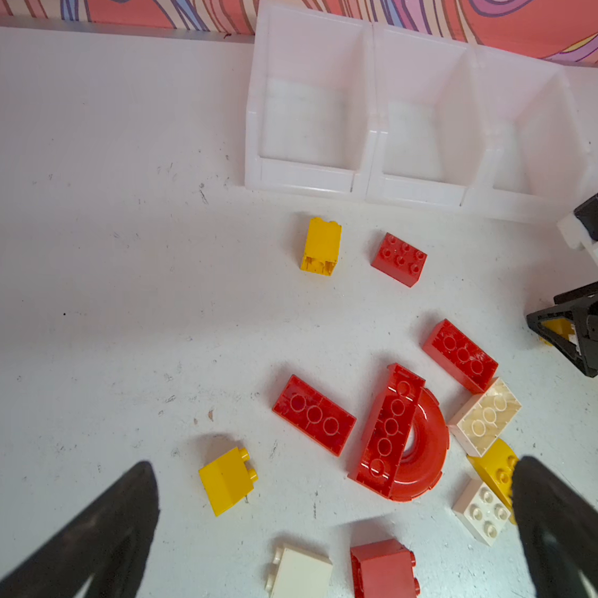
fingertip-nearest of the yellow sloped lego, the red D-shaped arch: the yellow sloped lego
